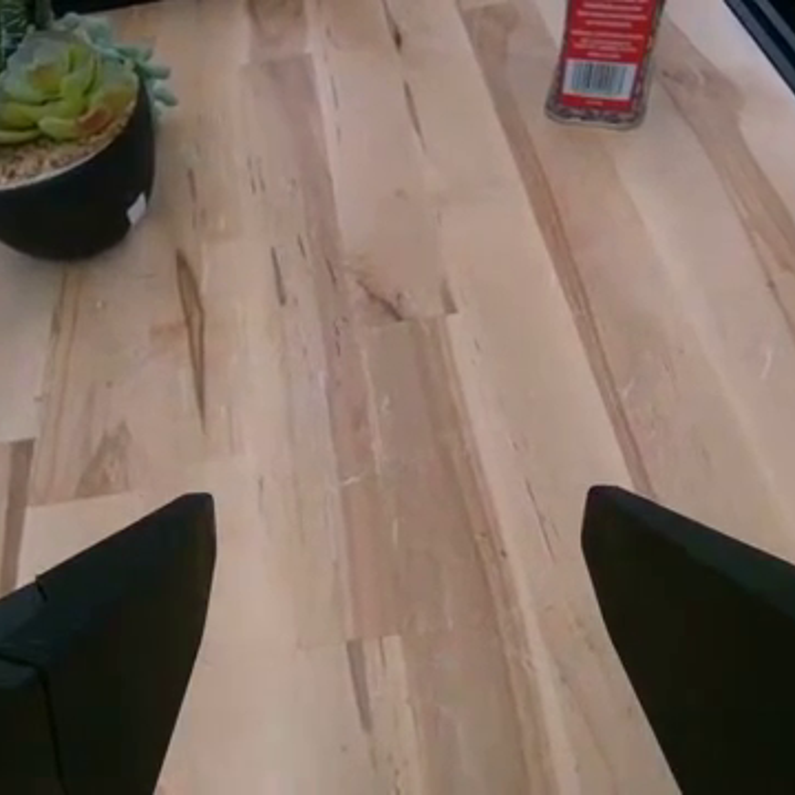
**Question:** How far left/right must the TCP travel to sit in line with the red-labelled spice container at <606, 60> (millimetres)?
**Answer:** right 110 millimetres

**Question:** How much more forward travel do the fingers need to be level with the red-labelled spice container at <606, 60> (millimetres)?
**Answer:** 262 millimetres

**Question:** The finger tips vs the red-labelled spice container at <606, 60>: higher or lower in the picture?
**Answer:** lower

